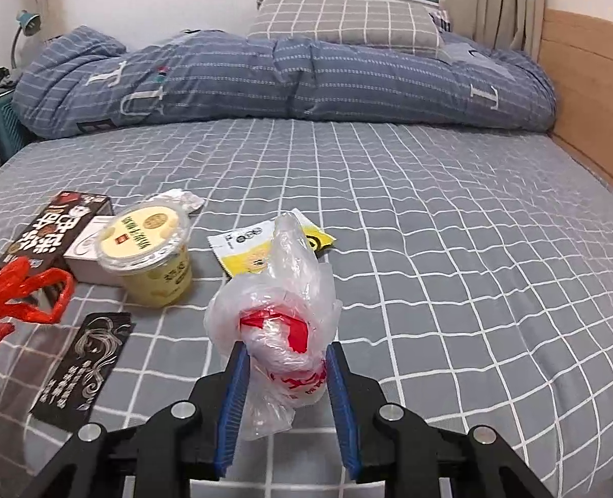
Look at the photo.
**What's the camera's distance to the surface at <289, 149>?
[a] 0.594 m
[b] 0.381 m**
[a]

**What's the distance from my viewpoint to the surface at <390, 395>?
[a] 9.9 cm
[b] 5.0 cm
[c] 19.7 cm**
[c]

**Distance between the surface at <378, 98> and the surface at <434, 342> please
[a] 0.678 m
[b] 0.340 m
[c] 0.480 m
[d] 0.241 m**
[a]

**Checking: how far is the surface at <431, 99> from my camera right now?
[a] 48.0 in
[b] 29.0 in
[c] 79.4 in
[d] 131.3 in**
[b]

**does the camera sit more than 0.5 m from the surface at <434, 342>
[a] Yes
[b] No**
[b]

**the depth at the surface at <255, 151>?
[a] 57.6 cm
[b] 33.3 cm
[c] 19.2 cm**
[a]

